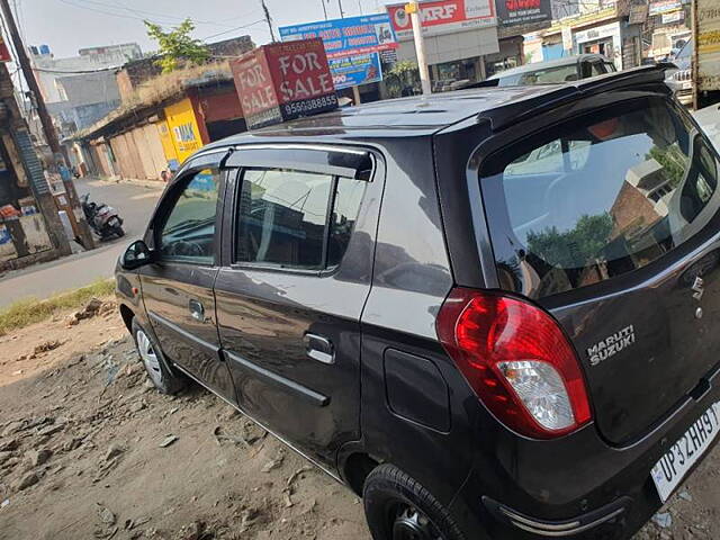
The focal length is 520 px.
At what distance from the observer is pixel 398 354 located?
1.54 m

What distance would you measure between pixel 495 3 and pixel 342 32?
9.48 m

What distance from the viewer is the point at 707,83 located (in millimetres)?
6773

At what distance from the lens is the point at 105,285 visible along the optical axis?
23.9 feet

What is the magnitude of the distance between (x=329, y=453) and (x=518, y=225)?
1.19 metres

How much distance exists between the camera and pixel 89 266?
1007 centimetres

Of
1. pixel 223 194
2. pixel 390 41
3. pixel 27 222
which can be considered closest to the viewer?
pixel 223 194

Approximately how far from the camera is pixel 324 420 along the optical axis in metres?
1.97

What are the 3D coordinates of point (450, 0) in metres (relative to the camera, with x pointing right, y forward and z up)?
(4.13, 23.64, 12.30)

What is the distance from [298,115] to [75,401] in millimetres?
3016

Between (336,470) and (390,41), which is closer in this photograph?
(336,470)

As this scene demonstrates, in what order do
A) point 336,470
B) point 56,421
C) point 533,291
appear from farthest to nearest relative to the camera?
point 56,421
point 336,470
point 533,291

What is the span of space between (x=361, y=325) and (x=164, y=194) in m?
1.93

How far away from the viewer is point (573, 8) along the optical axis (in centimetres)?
4634

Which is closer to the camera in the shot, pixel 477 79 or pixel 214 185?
pixel 214 185

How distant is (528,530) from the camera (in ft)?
4.62

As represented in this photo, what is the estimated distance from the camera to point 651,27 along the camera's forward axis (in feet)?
108

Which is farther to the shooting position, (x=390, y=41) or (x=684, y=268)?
(x=390, y=41)

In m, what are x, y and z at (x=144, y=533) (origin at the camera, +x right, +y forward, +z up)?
(-1.06, 2.55, -1.30)

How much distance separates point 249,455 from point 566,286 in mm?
2241

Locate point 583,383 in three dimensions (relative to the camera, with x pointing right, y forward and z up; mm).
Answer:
(604, 1400, -306)

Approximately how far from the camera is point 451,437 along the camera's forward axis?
1.45 m

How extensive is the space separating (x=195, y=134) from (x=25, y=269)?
818 centimetres
